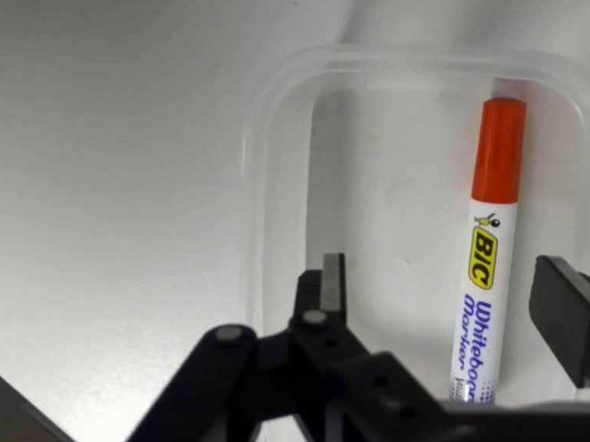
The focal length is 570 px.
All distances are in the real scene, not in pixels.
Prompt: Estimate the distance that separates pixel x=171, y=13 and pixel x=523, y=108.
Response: 134 mm

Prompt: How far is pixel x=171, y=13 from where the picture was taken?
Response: 216 mm

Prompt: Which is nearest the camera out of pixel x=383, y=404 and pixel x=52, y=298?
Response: pixel x=383, y=404

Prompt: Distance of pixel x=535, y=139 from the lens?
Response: 207 mm

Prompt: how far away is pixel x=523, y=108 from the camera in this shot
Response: 197 mm

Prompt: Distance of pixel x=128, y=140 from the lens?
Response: 233 mm

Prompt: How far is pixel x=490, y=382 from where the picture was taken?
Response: 219 mm

